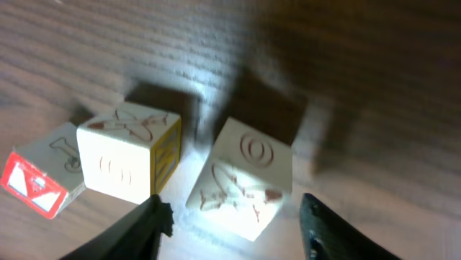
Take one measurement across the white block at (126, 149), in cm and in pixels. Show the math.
True size ≈ 4.1 cm
Edge pixels: (116, 196), (137, 105)
Size in the image = √((137 - 116)² + (196 - 105)²) = 93 px
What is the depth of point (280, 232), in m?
0.127
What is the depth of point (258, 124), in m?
0.101
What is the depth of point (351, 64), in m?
0.082
